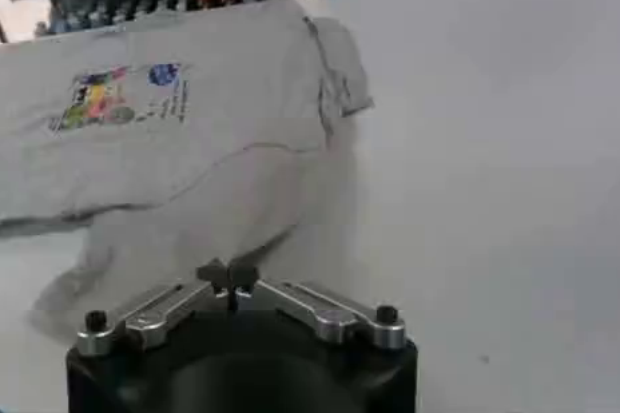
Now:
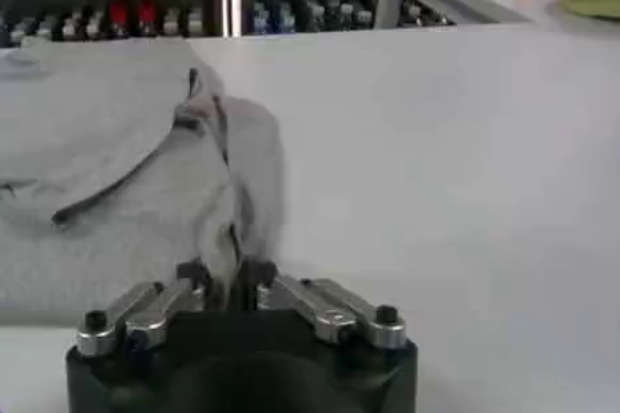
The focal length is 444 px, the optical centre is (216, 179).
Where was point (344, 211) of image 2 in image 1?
[383, 100]
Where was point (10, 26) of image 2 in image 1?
[111, 12]
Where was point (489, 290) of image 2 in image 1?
[473, 133]
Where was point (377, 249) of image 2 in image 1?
[403, 118]
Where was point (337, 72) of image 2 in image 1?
[389, 16]
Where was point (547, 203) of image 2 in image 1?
[531, 86]
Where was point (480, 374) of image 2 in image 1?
[455, 169]
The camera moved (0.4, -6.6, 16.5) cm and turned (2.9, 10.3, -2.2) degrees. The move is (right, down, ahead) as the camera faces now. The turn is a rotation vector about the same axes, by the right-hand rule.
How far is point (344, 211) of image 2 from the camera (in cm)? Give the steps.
In image 1: (383, 100)
Lens distortion: small
Corrected for the turn = (383, 100) rotated by (-2.9, -10.3, 2.2) degrees = (298, 131)
Disparity in y = 131 - 211 = -80 px
Pixels from centre = 131 - 179 = -48 px
Depth = (focal length * move down - pixels from centre * move ahead) / disparity = (444 * (-6.6) - (-48) * 16.5) / (-80) = (-2930.4 - (-792)) / (-80) = -2138.4 / (-80) = 26.7 cm
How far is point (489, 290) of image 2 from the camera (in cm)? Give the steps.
In image 1: (473, 133)
Lens distortion: small
Corrected for the turn = (473, 133) rotated by (-2.9, -10.3, 2.2) degrees = (376, 166)
Disparity in y = 166 - 290 = -124 px
Pixels from centre = 166 - 179 = -13 px
Depth = (focal length * move down - pixels from centre * move ahead) / disparity = (444 * (-6.6) - (-13) * 16.5) / (-124) = (-2930.4 - (-214.5)) / (-124) = -2715.9 / (-124) = 21.9 cm
